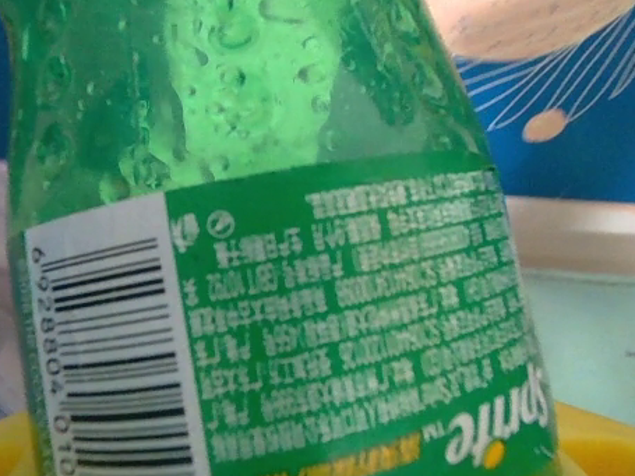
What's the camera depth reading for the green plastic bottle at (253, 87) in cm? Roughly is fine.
Approx. 6 cm.
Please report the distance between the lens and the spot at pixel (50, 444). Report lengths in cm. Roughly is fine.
Approx. 6 cm.
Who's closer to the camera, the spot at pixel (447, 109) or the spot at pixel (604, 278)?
The spot at pixel (447, 109).
